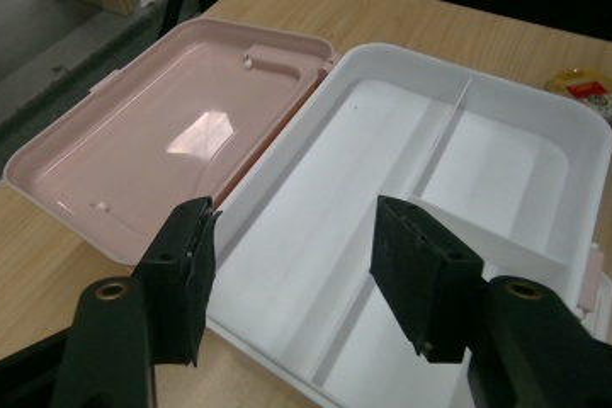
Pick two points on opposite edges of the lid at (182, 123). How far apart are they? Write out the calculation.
Actual size ≈ 21.5 cm
Opposite edges: (64, 222), (290, 34)
Size in the image = sqrt((290 - 64)^2 + (222 - 34)^2) = 294 px
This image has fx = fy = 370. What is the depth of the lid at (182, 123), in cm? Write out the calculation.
Depth = focal length * actual size / size in the image = 370 * 21.5 / 294 = 27.1 cm
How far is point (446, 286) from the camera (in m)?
0.070
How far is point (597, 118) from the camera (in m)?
0.202
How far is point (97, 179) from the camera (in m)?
0.257
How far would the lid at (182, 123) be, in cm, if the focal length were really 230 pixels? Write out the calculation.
Depth = focal length * actual size / size in the image = 230 * 21.5 / 294 = 16.8 cm
